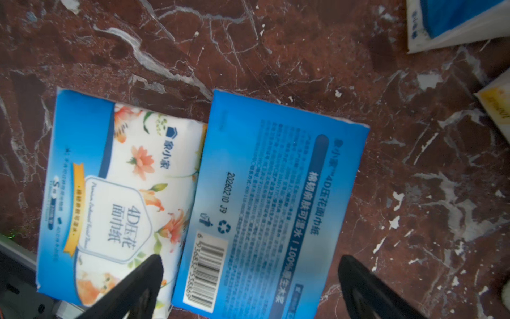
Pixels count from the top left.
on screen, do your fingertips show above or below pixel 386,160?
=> In the image, the fingertips are below pixel 386,160.
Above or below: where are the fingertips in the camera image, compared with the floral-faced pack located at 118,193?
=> The fingertips appear below the floral-faced pack located at 118,193 in the camera image.
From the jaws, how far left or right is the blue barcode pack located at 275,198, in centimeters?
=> That's 1.4 cm right.
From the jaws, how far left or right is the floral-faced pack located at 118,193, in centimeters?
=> That's 7.5 cm left.
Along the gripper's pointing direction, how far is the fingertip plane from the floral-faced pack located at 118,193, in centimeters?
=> About 2.1 cm along the axis.
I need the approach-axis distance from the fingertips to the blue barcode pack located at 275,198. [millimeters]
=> About 17 mm along the axis.
